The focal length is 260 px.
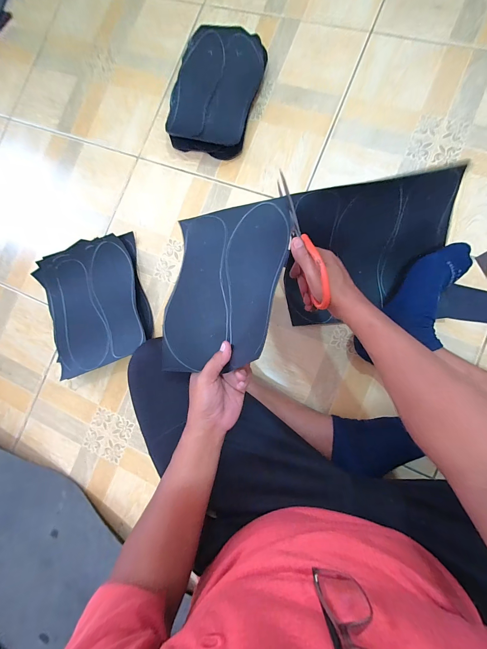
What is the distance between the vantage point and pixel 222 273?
1.339ft

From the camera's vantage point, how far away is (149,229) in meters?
0.589

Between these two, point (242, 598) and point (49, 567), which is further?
point (49, 567)

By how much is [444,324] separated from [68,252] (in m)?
0.772

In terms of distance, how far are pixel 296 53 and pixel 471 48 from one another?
0.341m

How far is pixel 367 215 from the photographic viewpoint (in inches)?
16.92

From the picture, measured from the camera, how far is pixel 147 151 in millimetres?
609

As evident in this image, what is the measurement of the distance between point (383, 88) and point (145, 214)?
1.833 ft

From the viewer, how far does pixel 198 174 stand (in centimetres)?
57.9

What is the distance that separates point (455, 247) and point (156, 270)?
550 millimetres

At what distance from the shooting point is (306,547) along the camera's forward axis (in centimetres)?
27.2

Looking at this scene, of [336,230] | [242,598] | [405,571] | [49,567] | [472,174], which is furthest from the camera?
[49,567]

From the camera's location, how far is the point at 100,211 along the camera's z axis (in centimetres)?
62.4

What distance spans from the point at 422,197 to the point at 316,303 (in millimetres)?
250

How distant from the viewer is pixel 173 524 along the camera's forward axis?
0.302 metres

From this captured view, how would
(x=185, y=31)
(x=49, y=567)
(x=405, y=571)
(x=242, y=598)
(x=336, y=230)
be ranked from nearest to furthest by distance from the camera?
(x=242, y=598) → (x=405, y=571) → (x=336, y=230) → (x=49, y=567) → (x=185, y=31)

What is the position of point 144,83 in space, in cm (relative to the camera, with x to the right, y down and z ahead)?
(-24.0, -58.3, 63.6)

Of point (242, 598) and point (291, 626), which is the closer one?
point (291, 626)

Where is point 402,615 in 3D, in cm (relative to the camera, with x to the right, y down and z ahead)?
(12.1, 22.1, 19.9)

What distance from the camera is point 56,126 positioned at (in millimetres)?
650

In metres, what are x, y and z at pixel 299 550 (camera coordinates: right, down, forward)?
(0.058, 0.232, 0.270)

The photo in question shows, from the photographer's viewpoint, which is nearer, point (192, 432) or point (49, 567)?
point (192, 432)

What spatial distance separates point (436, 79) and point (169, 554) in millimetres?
909
